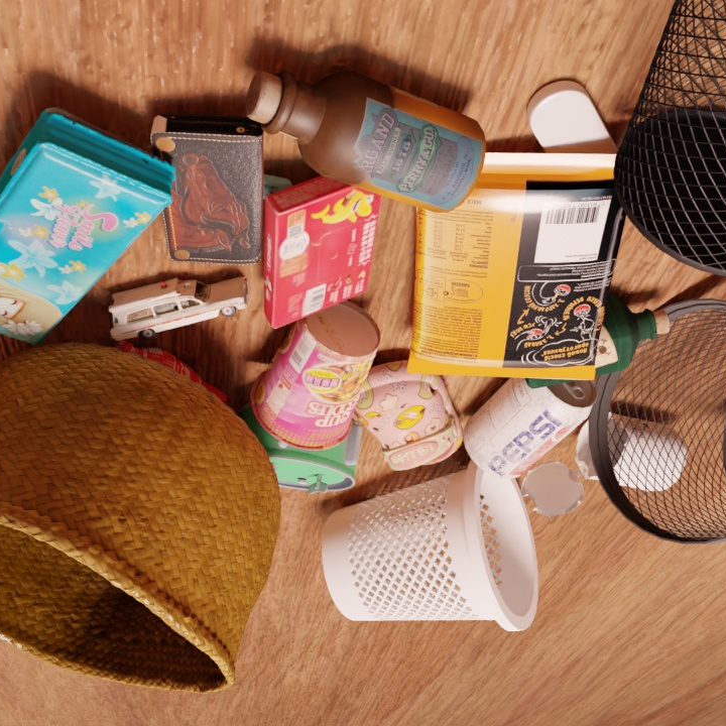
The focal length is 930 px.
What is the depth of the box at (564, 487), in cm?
102.4
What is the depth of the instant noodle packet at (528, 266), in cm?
73.1
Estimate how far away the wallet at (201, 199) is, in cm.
63.8
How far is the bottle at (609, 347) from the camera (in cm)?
83.2
